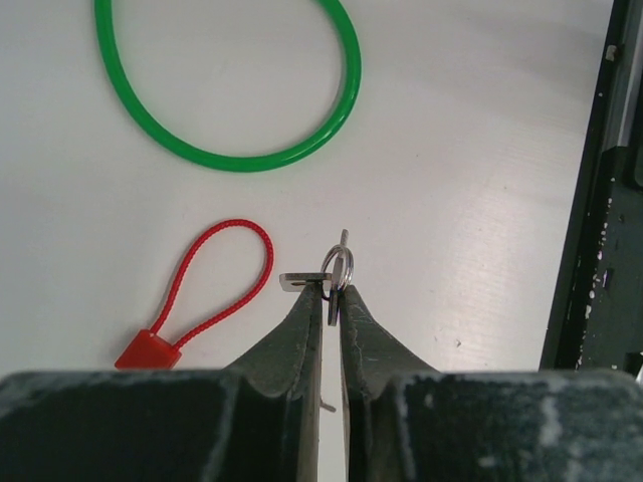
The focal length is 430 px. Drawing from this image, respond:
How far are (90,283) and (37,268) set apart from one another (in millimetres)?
40

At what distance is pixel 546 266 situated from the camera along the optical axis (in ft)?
1.146

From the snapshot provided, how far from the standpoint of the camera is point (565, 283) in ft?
1.156

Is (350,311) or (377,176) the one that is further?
(377,176)

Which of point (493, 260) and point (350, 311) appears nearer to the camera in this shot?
point (350, 311)

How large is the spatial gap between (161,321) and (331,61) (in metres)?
0.244

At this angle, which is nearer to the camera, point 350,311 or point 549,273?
point 350,311

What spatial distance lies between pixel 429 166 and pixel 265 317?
0.179m

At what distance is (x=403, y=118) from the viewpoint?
1.160 ft

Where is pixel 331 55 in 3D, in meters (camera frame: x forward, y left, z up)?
(0.355, -0.008, 0.153)

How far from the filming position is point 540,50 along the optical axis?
1.208 ft

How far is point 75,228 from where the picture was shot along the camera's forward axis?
0.329 metres

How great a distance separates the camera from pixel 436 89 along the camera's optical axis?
1.175 feet

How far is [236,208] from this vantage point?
0.338 m

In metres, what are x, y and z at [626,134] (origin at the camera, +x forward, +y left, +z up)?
(0.361, -0.263, 0.092)

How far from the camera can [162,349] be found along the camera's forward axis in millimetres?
307

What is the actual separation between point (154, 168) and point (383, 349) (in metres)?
0.297
